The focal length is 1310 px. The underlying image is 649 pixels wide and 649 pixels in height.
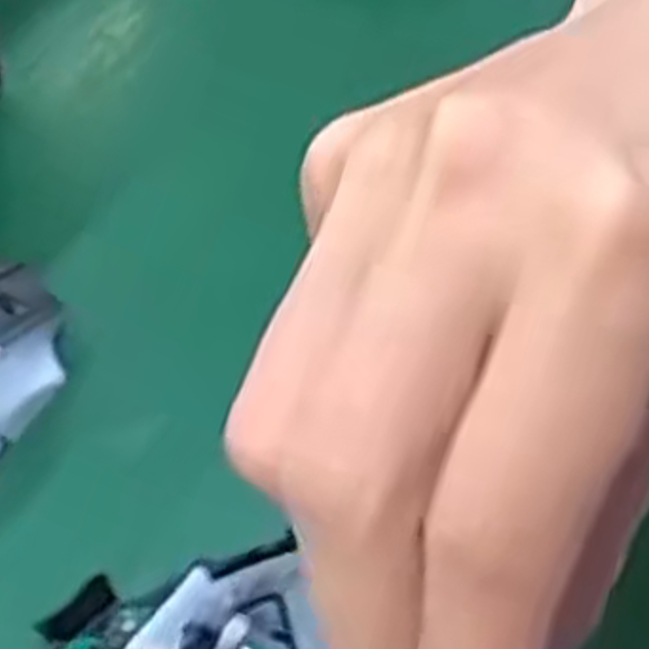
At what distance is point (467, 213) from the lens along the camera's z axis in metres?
0.164

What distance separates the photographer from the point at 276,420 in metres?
0.180

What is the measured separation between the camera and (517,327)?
160 millimetres

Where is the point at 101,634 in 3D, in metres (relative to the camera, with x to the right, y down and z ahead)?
(-0.063, 0.087, 0.373)

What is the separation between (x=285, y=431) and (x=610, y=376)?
4.4 centimetres

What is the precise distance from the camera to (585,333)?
0.157 metres

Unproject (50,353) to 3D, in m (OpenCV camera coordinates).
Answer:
(-0.090, 0.010, 0.426)

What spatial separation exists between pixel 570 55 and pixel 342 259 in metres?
0.052

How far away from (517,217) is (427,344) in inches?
0.75

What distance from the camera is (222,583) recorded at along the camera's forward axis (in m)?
0.208

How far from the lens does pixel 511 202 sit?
0.531 ft

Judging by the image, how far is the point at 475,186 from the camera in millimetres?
164

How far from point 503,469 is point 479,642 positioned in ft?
0.075

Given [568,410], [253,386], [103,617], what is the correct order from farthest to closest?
1. [103,617]
2. [253,386]
3. [568,410]

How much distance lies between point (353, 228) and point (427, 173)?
1.6cm

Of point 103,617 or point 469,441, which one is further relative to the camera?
point 103,617

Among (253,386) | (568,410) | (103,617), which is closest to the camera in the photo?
(568,410)

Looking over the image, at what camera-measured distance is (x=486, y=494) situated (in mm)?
161

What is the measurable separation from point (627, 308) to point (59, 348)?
1.039ft

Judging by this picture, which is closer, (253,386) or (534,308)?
(534,308)

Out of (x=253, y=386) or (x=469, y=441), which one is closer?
(x=469, y=441)

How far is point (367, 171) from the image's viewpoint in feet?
0.592

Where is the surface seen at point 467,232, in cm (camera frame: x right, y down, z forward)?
(1.8, -1.1, 16.4)
